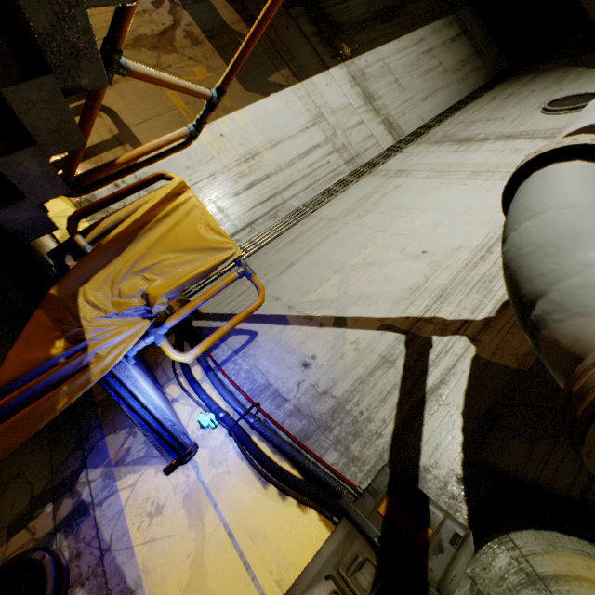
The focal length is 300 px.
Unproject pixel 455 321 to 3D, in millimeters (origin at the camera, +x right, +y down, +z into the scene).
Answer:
(1365, 205, 2576)

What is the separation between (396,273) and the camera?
10.8ft

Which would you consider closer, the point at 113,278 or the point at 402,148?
the point at 113,278

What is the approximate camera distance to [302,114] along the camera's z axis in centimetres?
582

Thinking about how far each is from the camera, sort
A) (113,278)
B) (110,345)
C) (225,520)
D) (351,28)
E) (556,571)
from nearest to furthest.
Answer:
(556,571)
(225,520)
(110,345)
(113,278)
(351,28)

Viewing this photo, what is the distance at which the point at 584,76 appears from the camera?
628 centimetres

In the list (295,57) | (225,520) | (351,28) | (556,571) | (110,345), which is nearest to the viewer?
(556,571)

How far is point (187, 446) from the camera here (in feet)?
7.74

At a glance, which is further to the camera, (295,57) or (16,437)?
(295,57)

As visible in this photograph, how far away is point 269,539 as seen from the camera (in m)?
1.79

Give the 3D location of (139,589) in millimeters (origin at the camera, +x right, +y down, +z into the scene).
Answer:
(-952, 1766, 1797)

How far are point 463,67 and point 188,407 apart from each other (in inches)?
405

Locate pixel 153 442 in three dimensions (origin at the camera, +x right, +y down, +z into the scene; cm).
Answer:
(-113, 114, 234)

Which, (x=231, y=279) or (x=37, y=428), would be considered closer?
(x=37, y=428)

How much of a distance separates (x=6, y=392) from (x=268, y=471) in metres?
1.87

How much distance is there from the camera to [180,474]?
2.28 metres

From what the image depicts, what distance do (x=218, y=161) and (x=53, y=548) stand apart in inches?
199

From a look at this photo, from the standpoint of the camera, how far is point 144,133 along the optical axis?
4715 mm

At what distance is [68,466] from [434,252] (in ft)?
13.8

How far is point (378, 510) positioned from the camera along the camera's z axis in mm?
1444

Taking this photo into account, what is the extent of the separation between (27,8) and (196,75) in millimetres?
4926

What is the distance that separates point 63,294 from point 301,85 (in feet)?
19.3

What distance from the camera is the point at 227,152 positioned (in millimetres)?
5145
